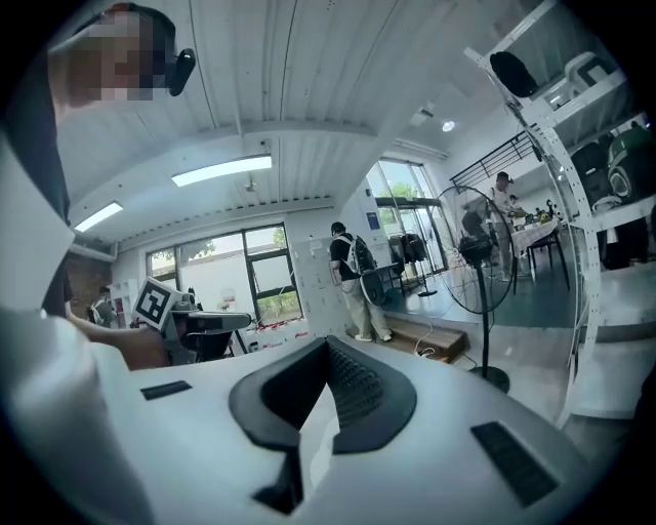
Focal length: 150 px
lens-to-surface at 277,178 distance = 2.4 metres
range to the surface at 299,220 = 3.3 metres
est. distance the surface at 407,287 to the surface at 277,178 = 3.7 metres
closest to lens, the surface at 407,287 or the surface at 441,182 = The surface at 407,287
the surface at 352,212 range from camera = 3.7 metres
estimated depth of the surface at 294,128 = 1.4 metres
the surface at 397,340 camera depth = 1.7 metres
